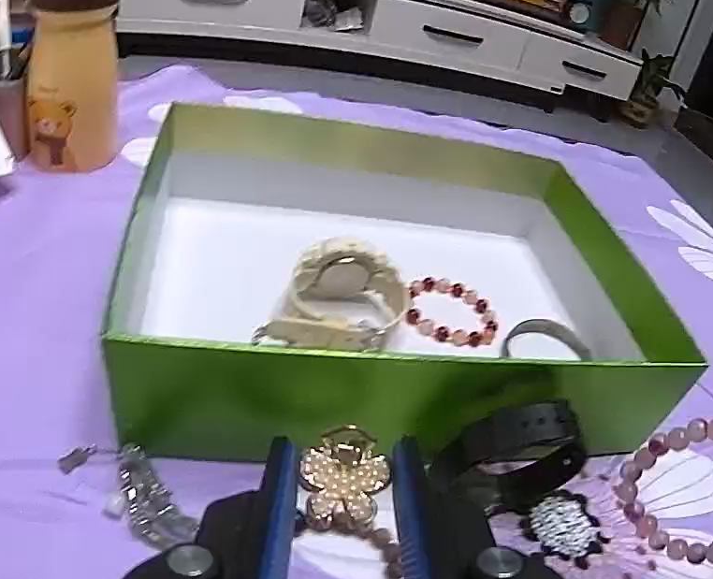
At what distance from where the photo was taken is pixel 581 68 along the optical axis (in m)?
2.077

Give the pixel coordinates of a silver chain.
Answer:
(145, 509)

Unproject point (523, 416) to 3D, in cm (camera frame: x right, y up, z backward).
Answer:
(6.7, -5.0, -21.9)

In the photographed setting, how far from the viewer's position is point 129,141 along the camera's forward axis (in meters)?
0.428

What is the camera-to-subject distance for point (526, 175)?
0.402m

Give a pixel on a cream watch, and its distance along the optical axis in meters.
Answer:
(341,292), 0.327 meters

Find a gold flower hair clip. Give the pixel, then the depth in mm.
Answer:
(338, 484), 127 mm

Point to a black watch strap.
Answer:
(518, 450)

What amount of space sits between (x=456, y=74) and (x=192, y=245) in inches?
74.92

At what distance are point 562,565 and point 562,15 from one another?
2.358m

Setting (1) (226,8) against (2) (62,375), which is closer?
(2) (62,375)

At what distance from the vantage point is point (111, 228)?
0.339 meters

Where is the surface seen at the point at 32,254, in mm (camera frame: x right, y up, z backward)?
(-193, 22, -304)

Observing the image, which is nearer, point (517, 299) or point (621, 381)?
point (621, 381)

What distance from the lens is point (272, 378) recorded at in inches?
8.01

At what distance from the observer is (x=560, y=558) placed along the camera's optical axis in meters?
0.235

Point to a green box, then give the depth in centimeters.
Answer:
[397,398], 22.2 centimeters

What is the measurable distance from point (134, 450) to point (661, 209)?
0.596m

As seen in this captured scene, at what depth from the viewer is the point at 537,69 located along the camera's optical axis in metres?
2.040

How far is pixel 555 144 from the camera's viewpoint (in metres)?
0.646

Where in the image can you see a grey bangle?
[545, 340]

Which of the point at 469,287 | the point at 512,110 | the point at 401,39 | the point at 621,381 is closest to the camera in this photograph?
the point at 621,381

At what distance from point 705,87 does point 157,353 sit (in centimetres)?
325.3
